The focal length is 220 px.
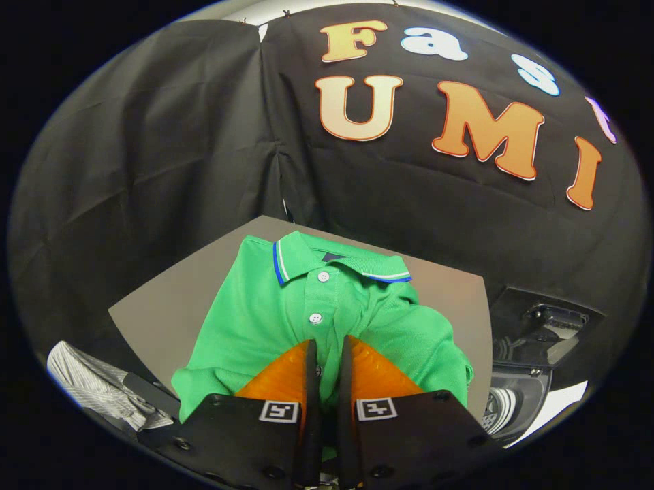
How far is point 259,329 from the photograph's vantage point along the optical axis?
0.498 feet

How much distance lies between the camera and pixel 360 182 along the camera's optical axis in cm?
74.5

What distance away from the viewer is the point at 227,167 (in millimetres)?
605

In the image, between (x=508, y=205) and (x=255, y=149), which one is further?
(x=255, y=149)

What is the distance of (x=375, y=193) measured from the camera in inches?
29.28

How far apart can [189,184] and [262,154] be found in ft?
0.987

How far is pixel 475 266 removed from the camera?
0.690m

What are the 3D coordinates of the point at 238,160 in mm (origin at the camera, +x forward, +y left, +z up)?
(629, 292, 318)

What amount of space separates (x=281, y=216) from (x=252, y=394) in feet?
2.996

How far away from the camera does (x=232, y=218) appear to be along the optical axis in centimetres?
71.8

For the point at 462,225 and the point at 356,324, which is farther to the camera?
the point at 462,225

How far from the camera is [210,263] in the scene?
0.266 metres

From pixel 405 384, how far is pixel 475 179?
0.704m

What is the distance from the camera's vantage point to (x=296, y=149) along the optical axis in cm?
75.4

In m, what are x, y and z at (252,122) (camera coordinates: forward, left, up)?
(0.589, 0.249, 0.468)

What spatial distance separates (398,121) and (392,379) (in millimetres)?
729

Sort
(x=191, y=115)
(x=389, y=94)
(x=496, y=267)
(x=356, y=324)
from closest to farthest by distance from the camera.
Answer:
(x=356, y=324) < (x=191, y=115) < (x=389, y=94) < (x=496, y=267)

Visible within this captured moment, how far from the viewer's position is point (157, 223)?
1.534 feet

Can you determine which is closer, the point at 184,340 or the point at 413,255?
the point at 184,340

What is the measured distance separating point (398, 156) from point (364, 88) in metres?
0.302

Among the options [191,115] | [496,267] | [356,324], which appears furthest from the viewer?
[496,267]

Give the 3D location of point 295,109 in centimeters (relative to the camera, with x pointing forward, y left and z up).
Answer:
(66.0, 12.0, 57.8)

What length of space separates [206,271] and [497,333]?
49.15 inches
